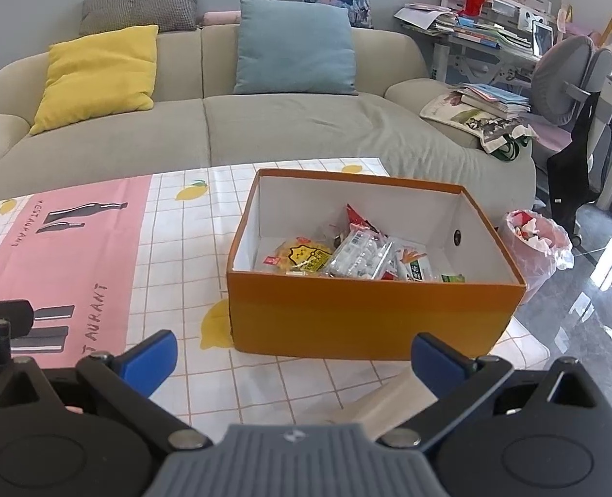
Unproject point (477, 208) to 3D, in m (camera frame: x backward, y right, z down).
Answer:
(-0.446, 0.228, -0.053)

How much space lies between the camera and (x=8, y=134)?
37.46 inches

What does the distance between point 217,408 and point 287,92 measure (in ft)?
3.864

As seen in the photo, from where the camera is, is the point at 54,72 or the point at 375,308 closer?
the point at 375,308

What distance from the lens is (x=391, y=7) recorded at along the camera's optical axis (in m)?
1.451

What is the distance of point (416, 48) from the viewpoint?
56.76 inches

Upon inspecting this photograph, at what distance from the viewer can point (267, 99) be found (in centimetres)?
113.6

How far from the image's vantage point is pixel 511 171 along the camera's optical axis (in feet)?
3.290

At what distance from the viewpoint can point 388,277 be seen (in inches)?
17.69

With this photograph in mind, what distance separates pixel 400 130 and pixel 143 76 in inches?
33.61

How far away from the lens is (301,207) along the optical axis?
51.3 cm

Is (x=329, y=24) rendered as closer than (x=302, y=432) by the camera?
No

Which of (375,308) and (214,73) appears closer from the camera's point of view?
(375,308)

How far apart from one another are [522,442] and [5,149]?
4.603ft

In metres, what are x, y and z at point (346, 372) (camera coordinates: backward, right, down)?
(-0.370, 0.044, 0.131)

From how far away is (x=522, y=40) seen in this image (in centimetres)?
105.5

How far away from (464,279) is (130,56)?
4.057 feet
